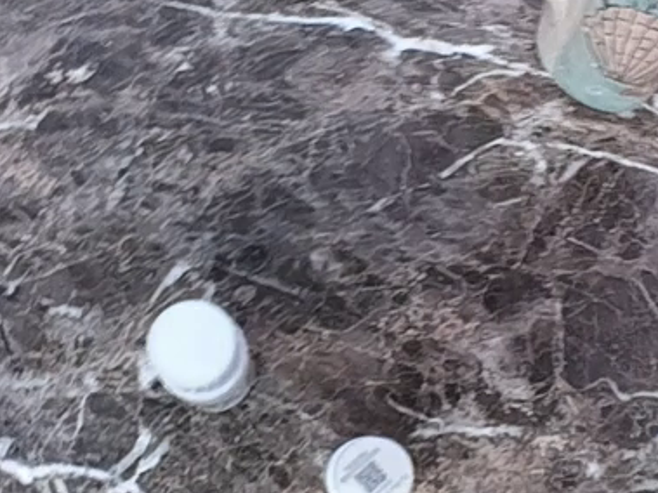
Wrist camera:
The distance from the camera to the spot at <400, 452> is 183 mm.
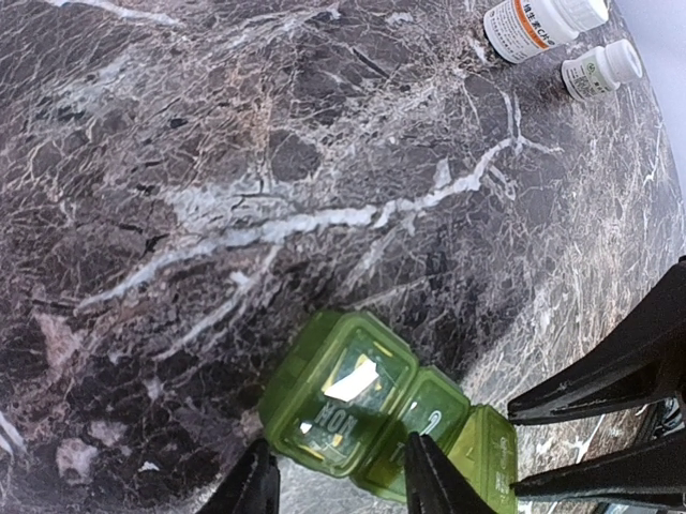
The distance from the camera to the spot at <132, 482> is 83 mm.
